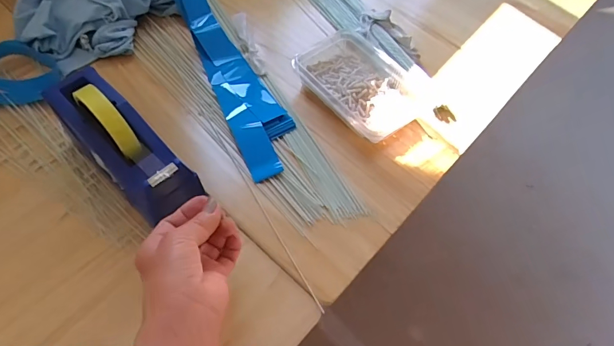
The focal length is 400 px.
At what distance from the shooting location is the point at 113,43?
604 mm

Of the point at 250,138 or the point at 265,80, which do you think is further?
the point at 265,80

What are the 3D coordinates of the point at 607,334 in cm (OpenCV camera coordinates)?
(78.1, 42.0, 104.1)

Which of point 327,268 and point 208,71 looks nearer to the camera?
point 327,268

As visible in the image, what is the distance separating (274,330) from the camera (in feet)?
1.399

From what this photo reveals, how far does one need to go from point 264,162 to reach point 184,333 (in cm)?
27.7

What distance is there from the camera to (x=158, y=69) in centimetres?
60.0

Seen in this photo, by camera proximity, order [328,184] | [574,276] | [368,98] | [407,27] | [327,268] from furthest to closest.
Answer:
1. [574,276]
2. [407,27]
3. [368,98]
4. [328,184]
5. [327,268]

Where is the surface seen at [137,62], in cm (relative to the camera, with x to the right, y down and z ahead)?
(-25.6, -16.6, 60.6)

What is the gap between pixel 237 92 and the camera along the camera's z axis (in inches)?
22.74

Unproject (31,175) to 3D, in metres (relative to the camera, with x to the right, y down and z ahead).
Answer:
(-0.344, 0.003, 0.502)

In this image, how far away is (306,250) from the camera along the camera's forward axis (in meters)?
0.464

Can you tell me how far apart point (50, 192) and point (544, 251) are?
1.260m

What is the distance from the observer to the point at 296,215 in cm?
48.7

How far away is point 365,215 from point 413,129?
15.8 centimetres

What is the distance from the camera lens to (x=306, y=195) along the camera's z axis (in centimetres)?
50.2

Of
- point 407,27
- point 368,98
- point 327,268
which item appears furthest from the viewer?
point 407,27

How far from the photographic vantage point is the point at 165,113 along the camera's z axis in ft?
1.814

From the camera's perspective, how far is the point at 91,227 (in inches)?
18.50

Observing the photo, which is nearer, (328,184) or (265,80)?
(328,184)

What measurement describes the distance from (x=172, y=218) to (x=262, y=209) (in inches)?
5.12

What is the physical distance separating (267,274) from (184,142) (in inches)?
8.27

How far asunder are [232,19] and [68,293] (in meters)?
0.463
